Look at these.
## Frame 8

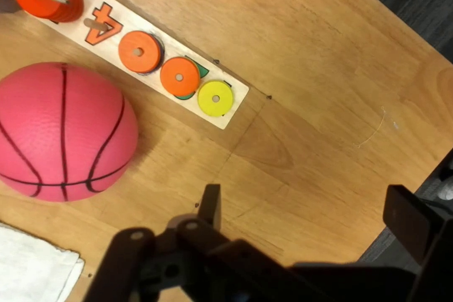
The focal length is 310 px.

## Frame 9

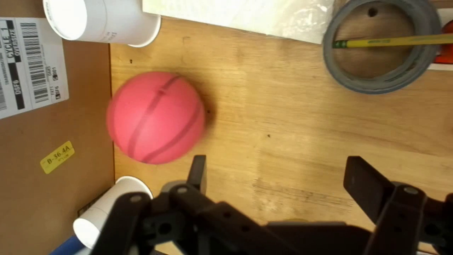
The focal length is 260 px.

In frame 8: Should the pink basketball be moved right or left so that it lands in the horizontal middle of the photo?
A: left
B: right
B

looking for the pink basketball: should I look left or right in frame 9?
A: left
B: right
A

